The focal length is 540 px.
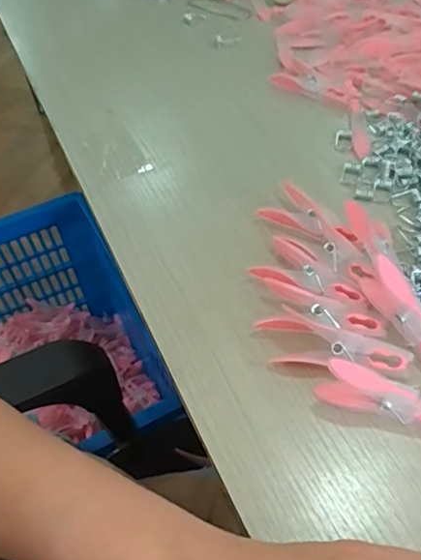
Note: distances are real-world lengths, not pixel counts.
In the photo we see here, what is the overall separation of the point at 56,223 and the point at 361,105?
552 mm

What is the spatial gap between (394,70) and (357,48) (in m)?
0.05

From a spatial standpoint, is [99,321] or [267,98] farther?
[99,321]

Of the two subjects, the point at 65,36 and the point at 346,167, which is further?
the point at 65,36

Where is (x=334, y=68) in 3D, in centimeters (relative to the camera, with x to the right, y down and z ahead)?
(11.8, -20.2, 51.4)

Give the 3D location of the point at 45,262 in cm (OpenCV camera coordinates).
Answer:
(-28.0, -2.9, 92.3)

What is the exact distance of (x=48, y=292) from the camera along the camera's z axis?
98.1cm

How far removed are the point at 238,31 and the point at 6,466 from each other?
500 mm

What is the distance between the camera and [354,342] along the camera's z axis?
1.024 ft

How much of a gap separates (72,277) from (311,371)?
2.393 ft

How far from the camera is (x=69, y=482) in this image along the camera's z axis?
0.804 feet

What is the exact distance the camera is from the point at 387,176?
1.375 feet

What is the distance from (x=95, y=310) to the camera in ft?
3.41

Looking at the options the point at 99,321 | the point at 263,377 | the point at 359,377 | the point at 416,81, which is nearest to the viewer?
the point at 359,377

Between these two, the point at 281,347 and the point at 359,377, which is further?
the point at 281,347

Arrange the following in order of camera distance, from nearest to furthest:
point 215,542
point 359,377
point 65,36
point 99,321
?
point 215,542
point 359,377
point 65,36
point 99,321

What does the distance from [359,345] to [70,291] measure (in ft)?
2.52

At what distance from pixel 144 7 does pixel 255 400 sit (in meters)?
0.51

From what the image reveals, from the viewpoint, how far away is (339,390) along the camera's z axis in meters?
0.31

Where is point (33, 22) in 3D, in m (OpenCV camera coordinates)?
(-0.198, -0.289, 0.614)

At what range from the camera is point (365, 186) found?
0.41m

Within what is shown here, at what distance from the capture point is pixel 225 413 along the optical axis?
30.6 centimetres

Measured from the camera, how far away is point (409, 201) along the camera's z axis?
15.83 inches
